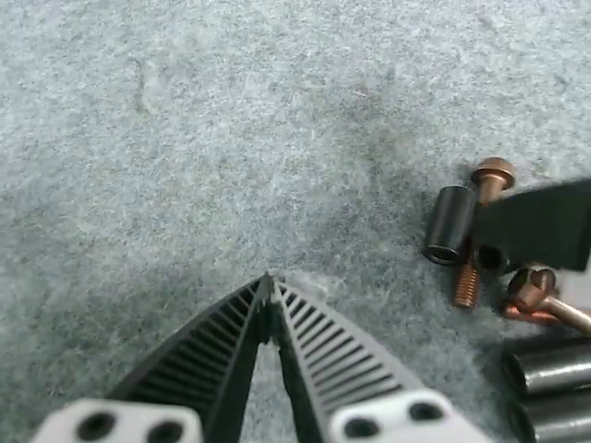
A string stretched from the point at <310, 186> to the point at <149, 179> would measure 83 mm.
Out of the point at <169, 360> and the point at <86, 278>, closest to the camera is the point at <169, 360>.
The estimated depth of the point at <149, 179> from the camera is 214 mm.
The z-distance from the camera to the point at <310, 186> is 209 mm.
